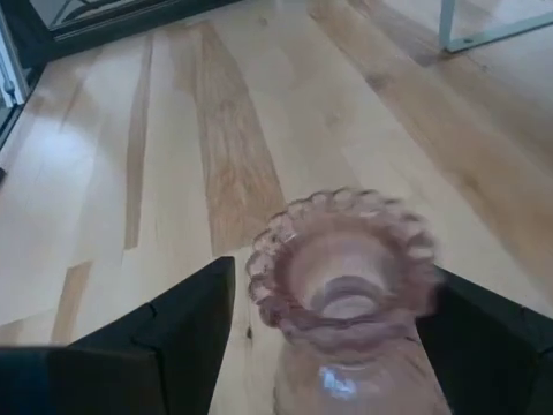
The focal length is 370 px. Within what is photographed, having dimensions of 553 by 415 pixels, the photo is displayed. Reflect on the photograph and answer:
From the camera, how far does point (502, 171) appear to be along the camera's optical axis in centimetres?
19.2

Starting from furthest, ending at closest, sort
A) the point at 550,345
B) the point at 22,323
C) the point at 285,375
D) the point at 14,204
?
the point at 14,204
the point at 22,323
the point at 285,375
the point at 550,345

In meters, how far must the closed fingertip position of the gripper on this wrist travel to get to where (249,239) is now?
0.10

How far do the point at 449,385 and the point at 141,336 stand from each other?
0.07 m

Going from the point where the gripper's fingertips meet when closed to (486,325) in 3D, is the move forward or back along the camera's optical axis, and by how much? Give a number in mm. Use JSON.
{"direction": "back", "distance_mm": 40}

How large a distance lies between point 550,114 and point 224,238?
0.20 m

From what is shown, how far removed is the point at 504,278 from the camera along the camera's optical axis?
0.15 meters

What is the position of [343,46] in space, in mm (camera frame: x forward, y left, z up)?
(329, -60, 142)

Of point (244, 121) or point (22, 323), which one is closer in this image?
point (22, 323)

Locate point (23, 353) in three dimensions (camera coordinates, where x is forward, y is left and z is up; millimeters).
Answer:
(36, 24, -14)

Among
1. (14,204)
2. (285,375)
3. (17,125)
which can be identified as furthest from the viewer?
(17,125)

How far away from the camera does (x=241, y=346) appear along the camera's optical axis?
0.528 feet

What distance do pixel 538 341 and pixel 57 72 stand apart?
1.769ft

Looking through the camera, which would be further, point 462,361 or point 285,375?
point 285,375

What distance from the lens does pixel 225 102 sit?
12.26 inches

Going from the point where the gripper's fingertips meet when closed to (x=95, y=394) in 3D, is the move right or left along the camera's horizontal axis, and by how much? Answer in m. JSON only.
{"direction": "left", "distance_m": 0.035}

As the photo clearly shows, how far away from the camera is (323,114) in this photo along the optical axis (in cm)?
26.5

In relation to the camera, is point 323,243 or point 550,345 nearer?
point 550,345

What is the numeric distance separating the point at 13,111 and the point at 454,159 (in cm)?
43.6

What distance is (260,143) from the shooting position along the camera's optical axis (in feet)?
0.85

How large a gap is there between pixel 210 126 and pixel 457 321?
0.24m

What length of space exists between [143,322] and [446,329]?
65 mm

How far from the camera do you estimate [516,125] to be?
213 millimetres

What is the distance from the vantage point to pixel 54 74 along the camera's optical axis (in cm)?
45.6

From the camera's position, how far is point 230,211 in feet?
0.72

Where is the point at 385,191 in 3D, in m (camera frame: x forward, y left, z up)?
(0.201, -0.059, 0.008)

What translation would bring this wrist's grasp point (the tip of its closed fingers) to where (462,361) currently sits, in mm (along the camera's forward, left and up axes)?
(-31, -25, -13)
